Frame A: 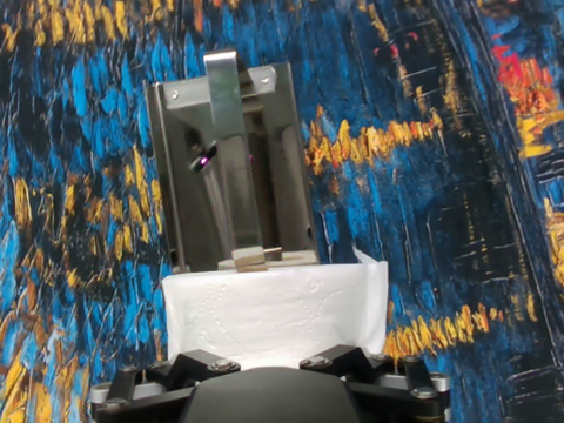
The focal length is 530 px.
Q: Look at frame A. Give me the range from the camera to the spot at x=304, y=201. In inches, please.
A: 14.6
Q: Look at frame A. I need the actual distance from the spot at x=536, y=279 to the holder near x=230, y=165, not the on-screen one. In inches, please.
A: 8.9
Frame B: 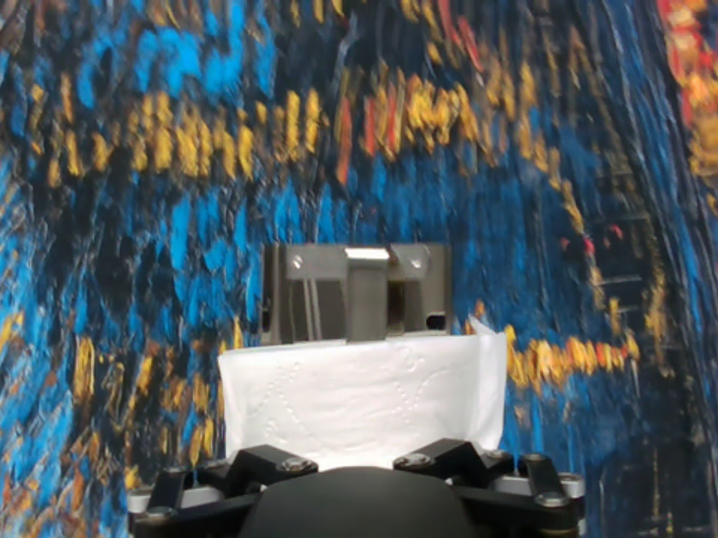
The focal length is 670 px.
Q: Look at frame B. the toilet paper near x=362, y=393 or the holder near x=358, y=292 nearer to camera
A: toilet paper
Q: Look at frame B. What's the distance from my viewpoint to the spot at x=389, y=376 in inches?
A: 8.6
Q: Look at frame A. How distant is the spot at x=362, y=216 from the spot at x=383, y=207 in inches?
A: 0.6
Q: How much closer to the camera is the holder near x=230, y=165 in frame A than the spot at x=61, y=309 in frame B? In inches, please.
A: 2.1
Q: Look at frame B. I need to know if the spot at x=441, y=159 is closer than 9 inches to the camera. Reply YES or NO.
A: NO
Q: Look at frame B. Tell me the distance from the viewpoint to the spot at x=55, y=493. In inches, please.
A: 14.4
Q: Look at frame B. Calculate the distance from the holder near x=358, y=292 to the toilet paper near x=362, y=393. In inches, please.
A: 3.5
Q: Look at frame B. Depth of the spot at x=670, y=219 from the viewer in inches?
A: 14.6
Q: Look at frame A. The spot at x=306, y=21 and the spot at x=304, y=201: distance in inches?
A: 5.1
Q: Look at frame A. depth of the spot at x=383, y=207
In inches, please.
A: 14.8
